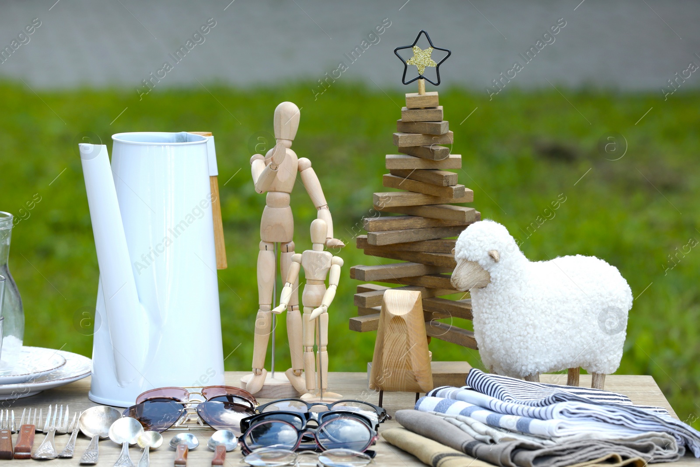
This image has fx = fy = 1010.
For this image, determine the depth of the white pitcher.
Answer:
1.041 meters
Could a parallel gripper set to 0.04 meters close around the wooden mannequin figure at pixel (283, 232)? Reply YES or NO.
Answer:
NO
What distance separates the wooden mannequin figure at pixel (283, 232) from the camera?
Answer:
1.083 meters
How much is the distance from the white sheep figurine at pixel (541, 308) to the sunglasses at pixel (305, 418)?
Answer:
0.267 meters
